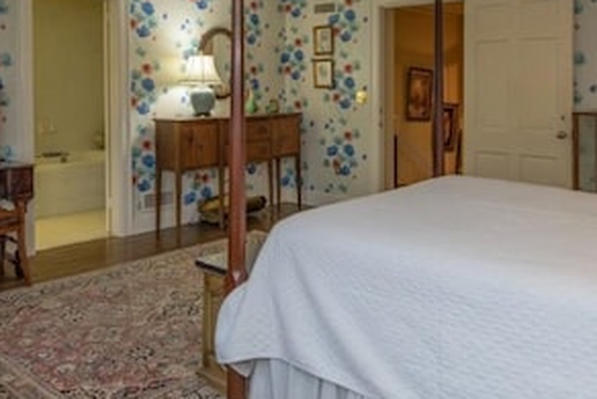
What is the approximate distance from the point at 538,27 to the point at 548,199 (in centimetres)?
236

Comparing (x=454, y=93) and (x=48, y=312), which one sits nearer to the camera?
(x=48, y=312)

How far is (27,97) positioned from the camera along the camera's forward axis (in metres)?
4.46

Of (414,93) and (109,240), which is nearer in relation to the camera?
(109,240)

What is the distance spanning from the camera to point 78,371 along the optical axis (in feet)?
9.28

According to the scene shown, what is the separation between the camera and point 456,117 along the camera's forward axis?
24.1 ft

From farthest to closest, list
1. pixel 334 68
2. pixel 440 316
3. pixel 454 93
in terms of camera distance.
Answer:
pixel 454 93, pixel 334 68, pixel 440 316

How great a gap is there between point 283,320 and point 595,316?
37.7 inches

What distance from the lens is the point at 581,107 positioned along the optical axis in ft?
15.1

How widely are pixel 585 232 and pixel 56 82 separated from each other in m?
5.97

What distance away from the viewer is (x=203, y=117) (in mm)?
5382

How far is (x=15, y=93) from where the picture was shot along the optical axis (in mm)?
4412

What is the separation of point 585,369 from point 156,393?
1.76 metres

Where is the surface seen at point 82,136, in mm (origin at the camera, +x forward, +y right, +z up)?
(6916, -2477, 749)

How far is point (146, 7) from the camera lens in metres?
5.11

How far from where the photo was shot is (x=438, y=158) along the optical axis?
3265 mm

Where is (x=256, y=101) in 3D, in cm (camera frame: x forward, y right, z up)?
(627, -44, 104)

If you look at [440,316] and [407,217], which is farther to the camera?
[407,217]

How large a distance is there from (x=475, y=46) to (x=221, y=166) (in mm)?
2382

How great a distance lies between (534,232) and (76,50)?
234 inches

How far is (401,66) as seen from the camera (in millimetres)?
6516

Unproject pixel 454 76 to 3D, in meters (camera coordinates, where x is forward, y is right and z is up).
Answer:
(7.48, 1.94, 1.55)

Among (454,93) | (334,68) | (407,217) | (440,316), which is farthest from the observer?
(454,93)
